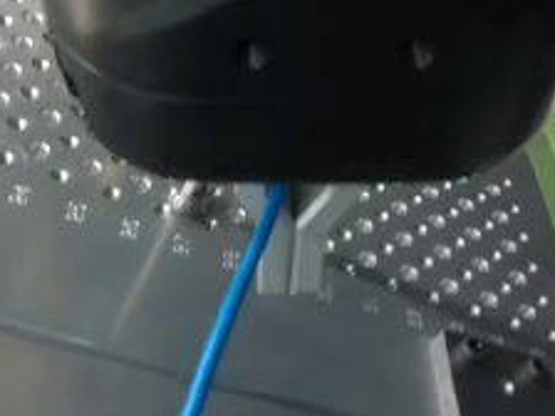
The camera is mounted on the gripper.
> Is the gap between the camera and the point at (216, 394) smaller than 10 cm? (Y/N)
N
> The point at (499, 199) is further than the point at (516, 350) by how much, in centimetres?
7.5 cm
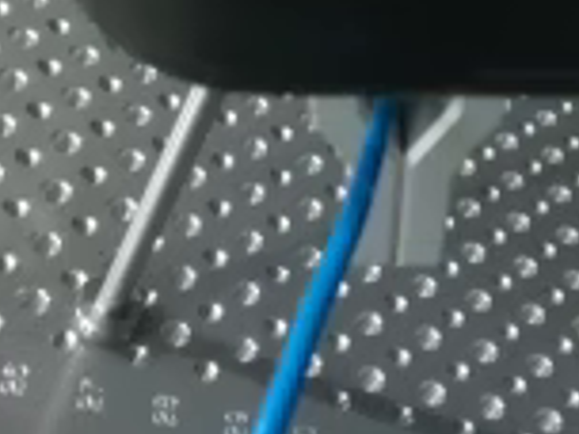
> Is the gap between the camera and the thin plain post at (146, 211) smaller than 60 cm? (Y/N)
Y
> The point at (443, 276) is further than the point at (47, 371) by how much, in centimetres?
7.4 cm
